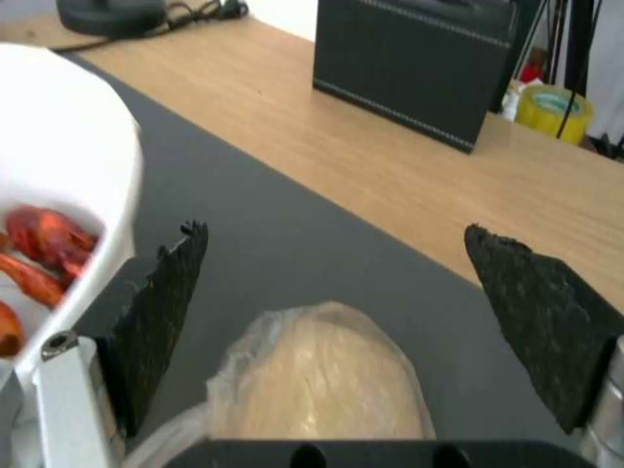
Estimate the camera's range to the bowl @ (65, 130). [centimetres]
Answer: around 17.2 centimetres
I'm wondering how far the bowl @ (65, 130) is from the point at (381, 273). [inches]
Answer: around 8.0 inches
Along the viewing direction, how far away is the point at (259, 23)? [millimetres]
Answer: around 492 millimetres
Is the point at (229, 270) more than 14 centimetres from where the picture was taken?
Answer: yep
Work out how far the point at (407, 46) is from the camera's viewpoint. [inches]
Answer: around 12.5 inches
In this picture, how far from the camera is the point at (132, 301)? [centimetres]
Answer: around 7.8 centimetres
